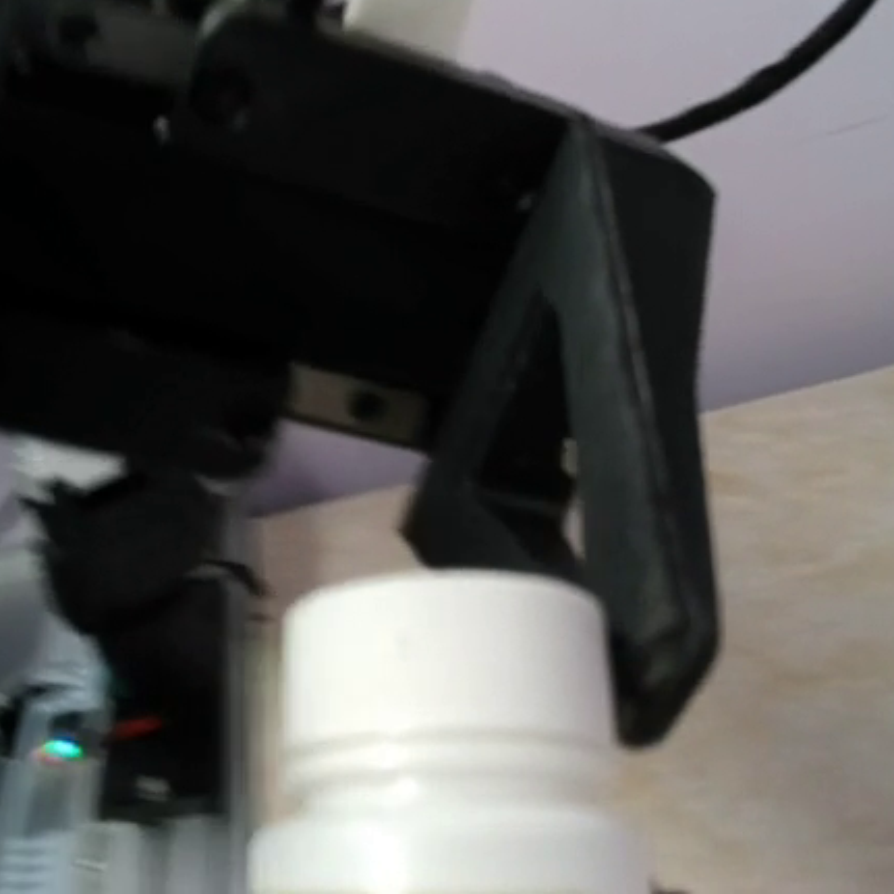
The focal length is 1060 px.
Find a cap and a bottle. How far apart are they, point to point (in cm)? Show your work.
Cap: at (424, 654), depth ≈ 7.7 cm
Bottle: at (451, 753), depth ≈ 7.2 cm
Offset across the image ≈ 0.6 cm
Depth offset = 7.7 − 7.2 = 0.5 cm
Straight-line distance = √(offset across the image² + depth offset²) = √(0.6² + 0.5²) = 0.8 cm
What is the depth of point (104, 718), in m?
0.56
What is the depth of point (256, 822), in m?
0.48
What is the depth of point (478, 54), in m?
0.68
